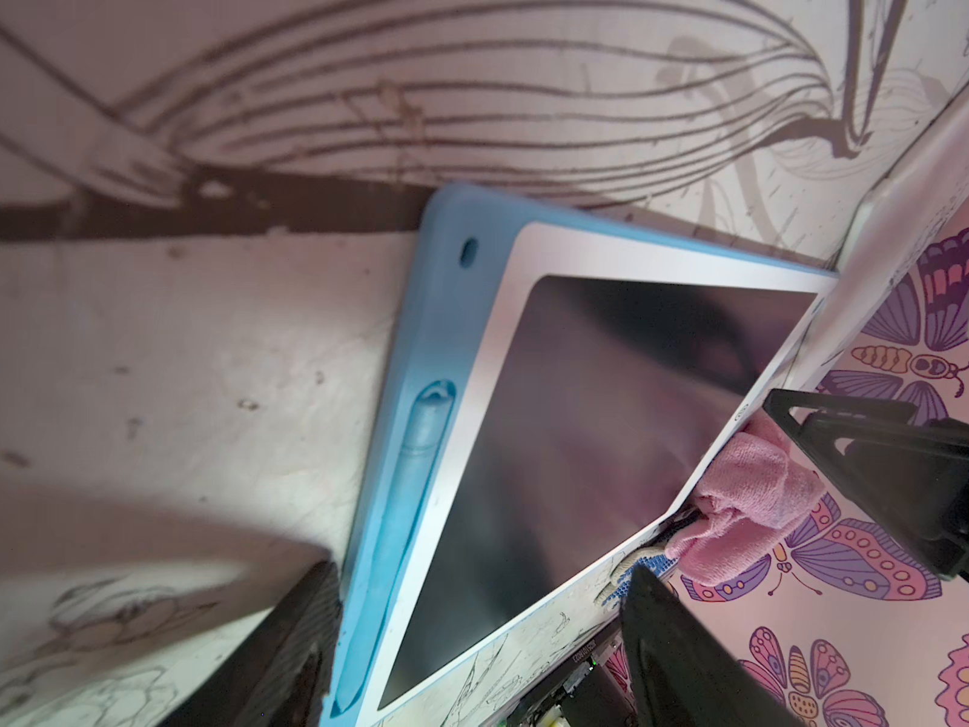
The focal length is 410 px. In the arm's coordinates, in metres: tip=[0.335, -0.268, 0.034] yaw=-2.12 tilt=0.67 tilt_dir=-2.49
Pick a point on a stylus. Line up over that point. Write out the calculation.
Stylus: at (435, 400)
Going straight down, the gripper lands at: (444, 528)
Gap right in the picture: about 0.001 m
Gap up in the picture: about 0.044 m
Picture right, in the arm's axes = (cos(yaw), sin(yaw)) = (cos(-2.12), sin(-2.12)) = (-0.522, -0.853)
Picture up, in the arm's axes = (-sin(yaw), cos(yaw)) = (0.853, -0.522)
Move = gap right * picture right + gap up * picture up = 0.001 * (-0.522, -0.853) + 0.044 * (0.853, -0.522) = (0.037, -0.024) m
Goal = tip + move = (0.335, -0.268) + (0.037, -0.024) = (0.372, -0.292) m
Length of the move = sqrt(0.037^2 + (-0.024)^2) = 0.044 m
Lined up before moving (within 0.02 m)? 0.044 >= 0.02, so no
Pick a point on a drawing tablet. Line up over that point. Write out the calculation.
Drawing tablet: at (588, 349)
Going straight down, the gripper lands at: (444, 528)
Gap right in the picture: about 0.044 m
Gap up in the picture: about 0.035 m
Picture right, in the arm's axes = (cos(yaw), sin(yaw)) = (cos(-2.12), sin(-2.12)) = (-0.522, -0.853)
Picture up, in the arm's axes = (-sin(yaw), cos(yaw)) = (0.853, -0.522)
Move = gap right * picture right + gap up * picture up = 0.044 * (-0.522, -0.853) + 0.035 * (0.853, -0.522) = (0.007, -0.056) m
Goal = tip + move = (0.335, -0.268) + (0.007, -0.056) = (0.342, -0.324) m
Length of the move = sqrt(0.007^2 + (-0.056)^2) = 0.056 m
Lined up before moving (within 0.02 m)? 0.056 >= 0.02, so no
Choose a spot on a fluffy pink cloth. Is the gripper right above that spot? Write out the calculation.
Fluffy pink cloth: at (758, 493)
Going straight down, the gripper lands at: (444, 528)
Gap right in the picture: about 0.246 m
Gap up in the picture: about -0.172 m, ignoring height (the point only appears above the landing spot because of the viewpoint)
Picture right, in the arm's axes = (cos(yaw), sin(yaw)) = (cos(-2.12), sin(-2.12)) = (-0.522, -0.853)
Picture up, in the arm's axes = (-sin(yaw), cos(yaw)) = (0.853, -0.522)
Move = gap right * picture right + gap up * picture up = 0.246 * (-0.522, -0.853) + (-0.172) * (0.853, -0.522) = (-0.275, -0.120) m
Goal = tip + move = (0.335, -0.268) + (-0.275, -0.120) = (0.060, -0.388) m
Length of the move = sqrt((-0.275)^2 + (-0.120)^2) = 0.300 m
Lined up (within 0.02 m)? 0.300 >= 0.02, so no
